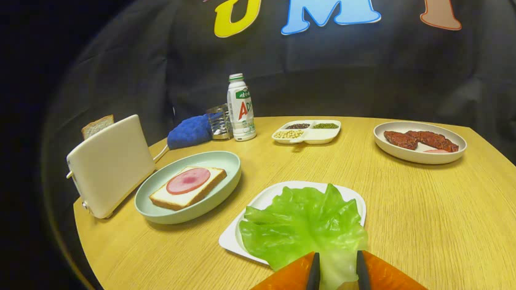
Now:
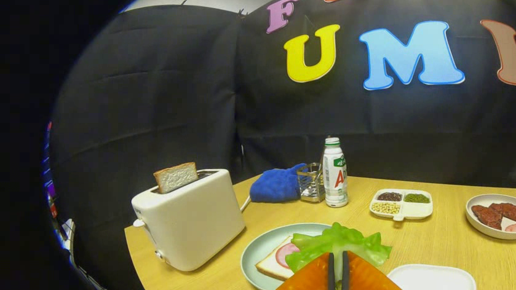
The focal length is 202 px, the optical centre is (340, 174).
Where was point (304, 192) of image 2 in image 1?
[215, 132]
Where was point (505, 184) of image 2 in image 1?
[431, 120]
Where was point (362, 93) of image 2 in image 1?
[279, 39]
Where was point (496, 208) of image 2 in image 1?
[412, 135]
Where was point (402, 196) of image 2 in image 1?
[310, 126]
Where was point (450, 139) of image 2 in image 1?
[365, 74]
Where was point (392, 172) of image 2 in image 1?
[308, 109]
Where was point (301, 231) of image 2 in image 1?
[196, 162]
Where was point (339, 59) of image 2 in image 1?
[262, 13]
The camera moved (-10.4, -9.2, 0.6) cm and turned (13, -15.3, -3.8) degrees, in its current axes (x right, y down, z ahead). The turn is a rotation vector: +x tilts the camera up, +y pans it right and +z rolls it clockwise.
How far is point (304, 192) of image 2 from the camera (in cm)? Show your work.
Match in image 1: (215, 132)
Lens distortion: too large to triangulate
Depth by eye ≈ 59.6 cm
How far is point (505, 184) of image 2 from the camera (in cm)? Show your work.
Match in image 1: (431, 120)
Lens distortion: too large to triangulate
Depth by eye ≈ 53.2 cm
